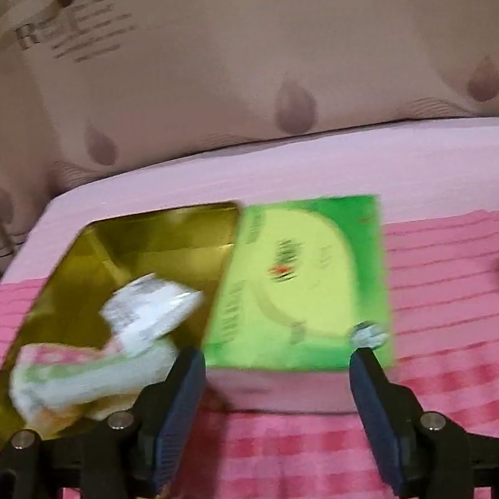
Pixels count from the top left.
Query: To bring the open gold tin @ 147,255 to the green tin lid, should the robot move it toward the left or the right side of the image?
Result: Right
Query: Would you say the green tin lid is closer to the viewer than the open gold tin @ 147,255, or farther from the viewer?
Result: Closer
Query: The green tin lid narrower than 20 centimeters? Reply YES or NO.
Result: YES
